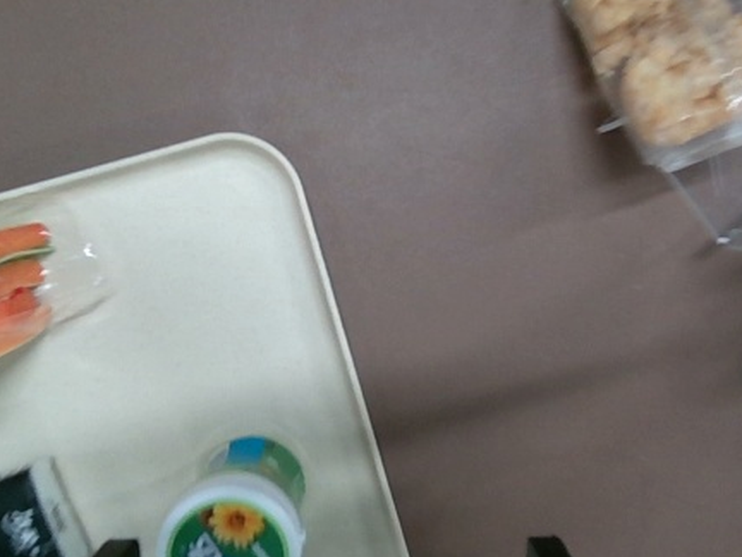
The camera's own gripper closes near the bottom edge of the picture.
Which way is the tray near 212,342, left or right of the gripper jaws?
left
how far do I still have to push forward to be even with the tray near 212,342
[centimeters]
16.9 centimeters
